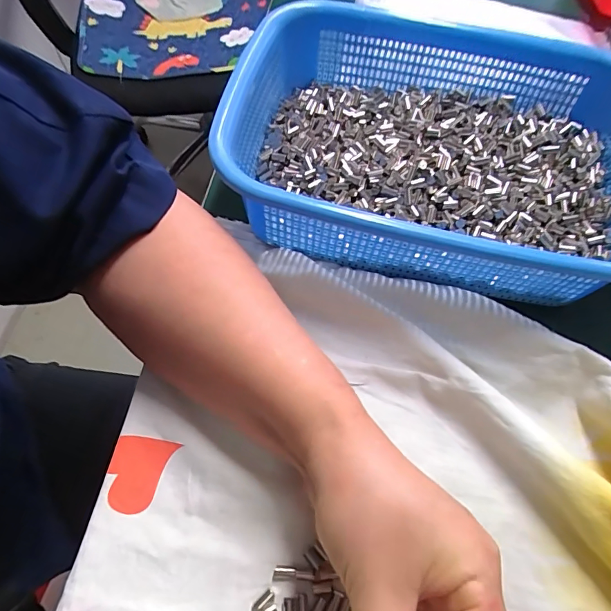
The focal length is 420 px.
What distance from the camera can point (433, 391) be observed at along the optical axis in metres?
0.258

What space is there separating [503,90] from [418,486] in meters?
0.331

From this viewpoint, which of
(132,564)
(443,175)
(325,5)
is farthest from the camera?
(325,5)

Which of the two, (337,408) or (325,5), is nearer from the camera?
(337,408)

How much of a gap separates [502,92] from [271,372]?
31.2cm

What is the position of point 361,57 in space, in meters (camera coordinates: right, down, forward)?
(0.045, -0.200, 0.363)

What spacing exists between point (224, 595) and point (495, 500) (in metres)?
0.158

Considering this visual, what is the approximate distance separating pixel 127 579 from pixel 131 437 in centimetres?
7.3

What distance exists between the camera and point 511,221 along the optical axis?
299 millimetres

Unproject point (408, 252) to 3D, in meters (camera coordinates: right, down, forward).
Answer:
(0.063, -0.031, 0.265)

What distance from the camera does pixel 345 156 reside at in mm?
321

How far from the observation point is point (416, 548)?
0.156 meters

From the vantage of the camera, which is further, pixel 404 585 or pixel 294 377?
pixel 294 377

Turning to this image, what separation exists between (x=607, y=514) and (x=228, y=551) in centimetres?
19.7

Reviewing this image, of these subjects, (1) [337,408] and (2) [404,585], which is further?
(1) [337,408]

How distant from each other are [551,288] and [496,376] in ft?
0.219

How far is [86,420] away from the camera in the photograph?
0.383 meters

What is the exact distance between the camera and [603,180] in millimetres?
323

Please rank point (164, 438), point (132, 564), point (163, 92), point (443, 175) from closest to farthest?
1. point (132, 564)
2. point (164, 438)
3. point (443, 175)
4. point (163, 92)

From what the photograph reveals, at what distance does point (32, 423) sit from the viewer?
1.207 ft

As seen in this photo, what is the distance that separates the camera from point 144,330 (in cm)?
22.6

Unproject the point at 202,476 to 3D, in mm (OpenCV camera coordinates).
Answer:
(-58, 97, 232)

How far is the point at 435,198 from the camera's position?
299 mm
